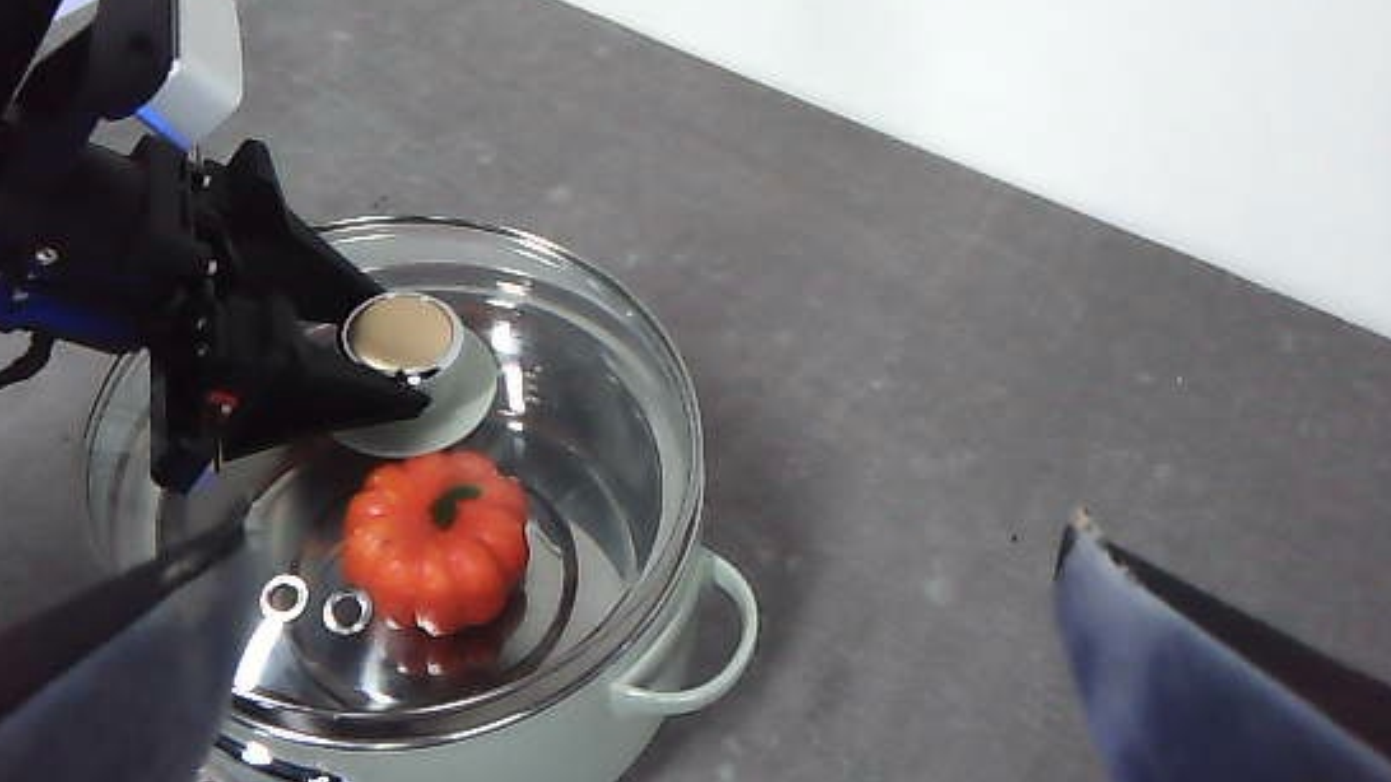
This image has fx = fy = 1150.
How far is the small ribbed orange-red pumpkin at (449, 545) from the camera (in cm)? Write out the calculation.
Physical size ≈ 7.9 cm
Endpoints: (340, 545), (528, 545)
Size in pixels = 528 − 340 = 188 px
Depth = focal length × physical size ÷ size in pixels = 1150 × 7.9 ÷ 188 = 48.3 cm
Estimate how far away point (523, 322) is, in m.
0.540
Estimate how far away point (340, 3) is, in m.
0.933
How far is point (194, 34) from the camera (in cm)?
33.0
